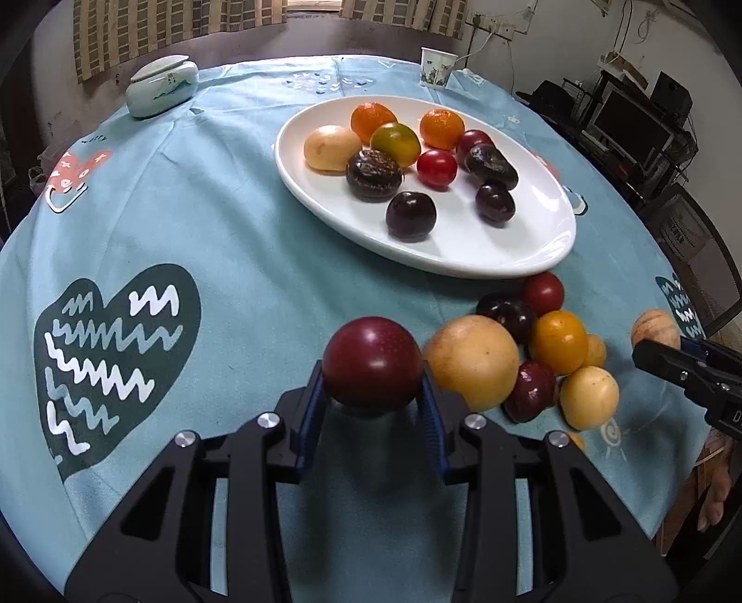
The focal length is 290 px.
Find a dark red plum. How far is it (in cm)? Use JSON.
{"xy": [371, 353], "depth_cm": 9.5}
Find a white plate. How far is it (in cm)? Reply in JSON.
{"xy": [464, 267], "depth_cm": 13.4}
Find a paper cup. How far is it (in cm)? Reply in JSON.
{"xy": [436, 67], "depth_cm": 39.7}
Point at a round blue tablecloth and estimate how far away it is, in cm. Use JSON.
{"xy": [209, 232], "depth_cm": 16.7}
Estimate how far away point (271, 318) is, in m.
0.140
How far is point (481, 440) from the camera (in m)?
0.068
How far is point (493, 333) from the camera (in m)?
0.118
